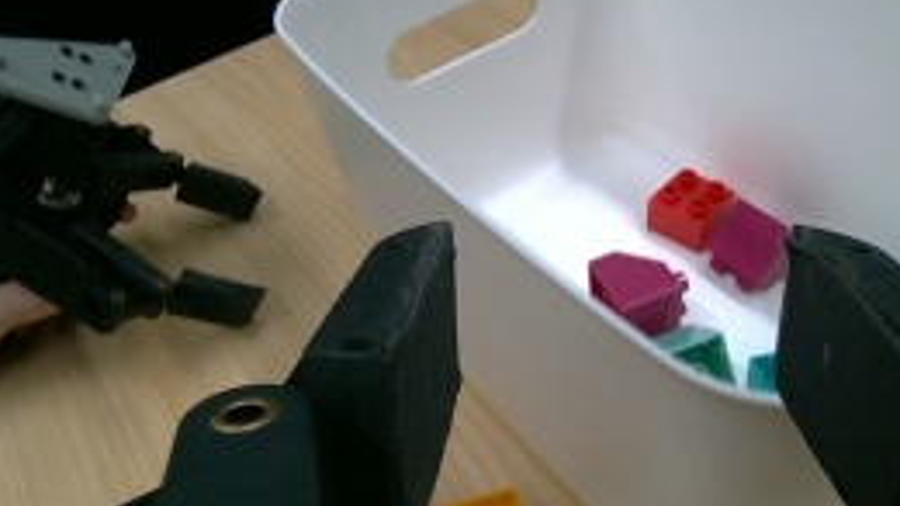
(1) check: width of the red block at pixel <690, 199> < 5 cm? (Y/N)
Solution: Y
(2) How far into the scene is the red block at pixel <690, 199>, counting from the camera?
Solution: 14.3 in or so.
